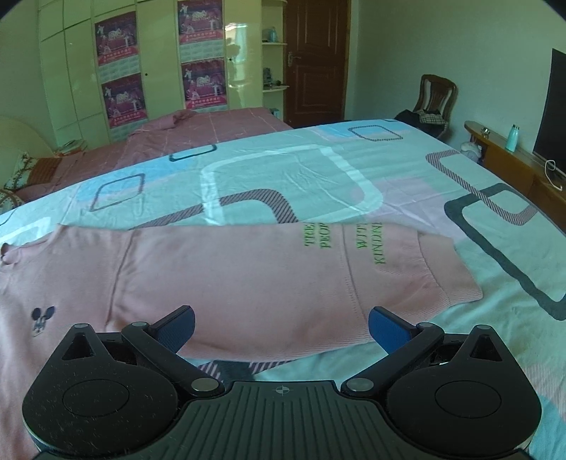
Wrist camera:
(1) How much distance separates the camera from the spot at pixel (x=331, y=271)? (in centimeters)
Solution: The camera is 26.5 centimeters from the spot at pixel (x=331, y=271).
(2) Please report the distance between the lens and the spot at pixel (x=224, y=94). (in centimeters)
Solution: Looks like 211.5 centimeters.
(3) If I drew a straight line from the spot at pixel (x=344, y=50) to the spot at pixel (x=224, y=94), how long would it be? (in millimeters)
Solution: Best guess: 1683 millimeters.
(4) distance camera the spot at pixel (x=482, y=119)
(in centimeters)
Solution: The spot at pixel (x=482, y=119) sits about 140.7 centimeters away.
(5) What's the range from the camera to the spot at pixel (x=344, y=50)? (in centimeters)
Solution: About 253.0 centimeters.
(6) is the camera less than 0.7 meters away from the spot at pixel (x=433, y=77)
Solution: No.
